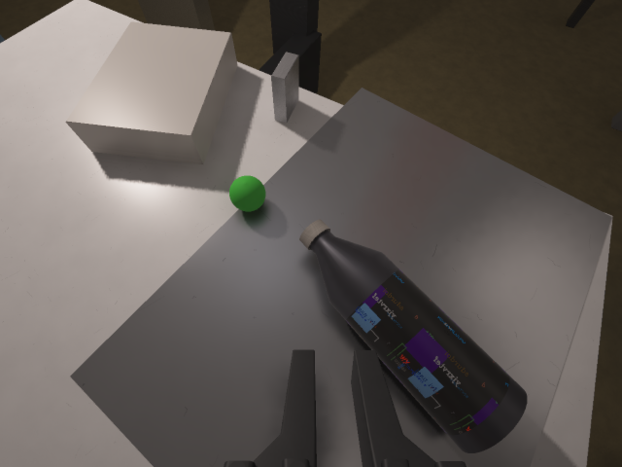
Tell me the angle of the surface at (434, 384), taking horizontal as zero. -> 42°
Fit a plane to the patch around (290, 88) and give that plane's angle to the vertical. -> 0°
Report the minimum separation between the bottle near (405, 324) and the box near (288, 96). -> 17.6cm
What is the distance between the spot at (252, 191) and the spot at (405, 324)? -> 19.7cm
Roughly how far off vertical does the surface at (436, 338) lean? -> 88°
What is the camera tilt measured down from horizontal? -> 64°
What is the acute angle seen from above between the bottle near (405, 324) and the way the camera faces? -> 45°
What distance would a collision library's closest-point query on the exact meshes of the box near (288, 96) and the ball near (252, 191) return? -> 11.5cm
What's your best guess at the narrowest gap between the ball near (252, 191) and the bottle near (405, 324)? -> 6.5cm
